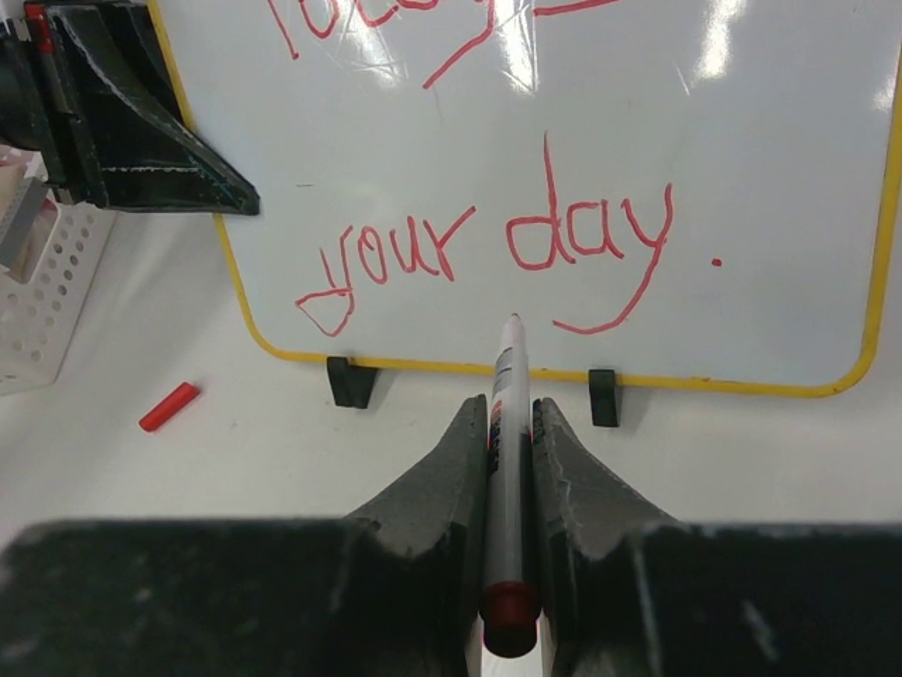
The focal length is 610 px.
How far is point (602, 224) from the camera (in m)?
0.276
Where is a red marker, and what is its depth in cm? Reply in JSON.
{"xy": [186, 391], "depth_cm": 40.9}
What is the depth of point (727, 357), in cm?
28.8
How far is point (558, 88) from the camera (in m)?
0.261
